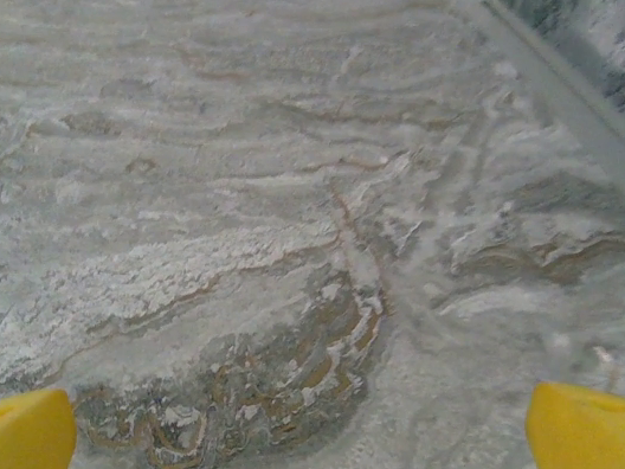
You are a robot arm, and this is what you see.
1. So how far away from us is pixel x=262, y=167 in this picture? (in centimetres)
Pixel x=262, y=167 sits about 23.5 centimetres away.
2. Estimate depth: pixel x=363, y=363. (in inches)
Roughly 6.6 inches.
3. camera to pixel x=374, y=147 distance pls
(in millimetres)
Its depth is about 246 millimetres.
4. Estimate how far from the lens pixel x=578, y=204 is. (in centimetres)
22.2 centimetres.
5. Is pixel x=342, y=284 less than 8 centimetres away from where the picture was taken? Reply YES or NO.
NO
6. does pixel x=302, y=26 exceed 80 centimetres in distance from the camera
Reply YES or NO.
NO
